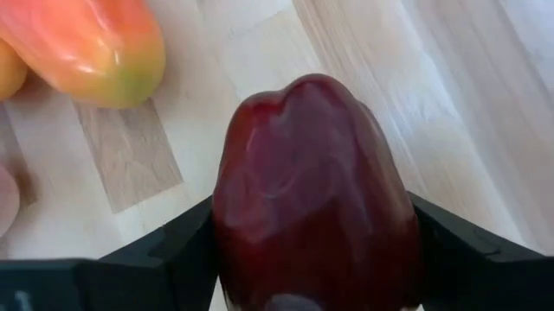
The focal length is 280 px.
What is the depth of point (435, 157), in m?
0.13
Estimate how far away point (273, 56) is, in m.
0.14
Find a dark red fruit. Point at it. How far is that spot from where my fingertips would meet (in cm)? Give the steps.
Where the fingertips would meet: at (303, 204), depth ≈ 10.9 cm
Dark red fruit: at (312, 190), depth ≈ 7.4 cm
Forward = object depth − fingertip depth = 7.4 − 10.9 = -3.5 cm
Right of the fingertips ≈ -0.1 cm
Down from the fingertips ≈ -1.0 cm
Straight-line distance = √(forward² + right² + down²) = √((-3.5)² + (-0.1)² + (-1.0)²) = 3.6 cm
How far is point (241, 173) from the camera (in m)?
0.08
